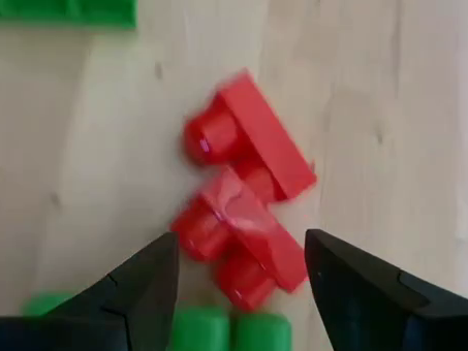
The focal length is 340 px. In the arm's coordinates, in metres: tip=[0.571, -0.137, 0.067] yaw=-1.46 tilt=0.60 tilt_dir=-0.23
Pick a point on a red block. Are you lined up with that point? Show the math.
Red block: pixel (236, 134)
Where the gripper would land if lowered vertically: (210, 246)
Error right in the image ≈ 0.010 m
Error up in the image ≈ 0.050 m
Image right, in the arm's axes = (cos(yaw), sin(yaw)) = (cos(-1.46), sin(-1.46)) = (0.111, -0.994)
Image up, in the arm's axes = (-sin(yaw), cos(yaw)) = (0.994, 0.111)
Move = error right · image right + error up · image up = 0.010 · (0.111, -0.994) + 0.050 · (0.994, 0.111) = (0.051, -0.004) m
New position = tip + move = (0.571, -0.137) + (0.051, -0.004) = (0.622, -0.141) m
Length of the move = √(0.051² + (-0.004)²) = 0.051 m
Lined up (within 0.02 m)? 0.051 ≥ 0.02, so no
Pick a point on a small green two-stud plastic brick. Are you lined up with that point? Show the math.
Small green two-stud plastic brick: pixel (247, 346)
Where the gripper would land if lowered vertically: (210, 246)
Error right in the image ≈ 0.017 m
Error up in the image ≈ -0.041 m
Image right, in the arm's axes = (cos(yaw), sin(yaw)) = (cos(-1.46), sin(-1.46)) = (0.111, -0.994)
Image up, in the arm's axes = (-sin(yaw), cos(yaw)) = (0.994, 0.111)
Move = error right · image right + error up · image up = 0.017 · (0.111, -0.994) + (-0.041) · (0.994, 0.111) = (-0.039, -0.021) m
New position = tip + move = (0.571, -0.137) + (-0.039, -0.021) = (0.532, -0.158) m
Length of the move = √((-0.039)² + (-0.021)²) = 0.044 m
Lined up (within 0.02 m)? 0.044 ≥ 0.02, so no
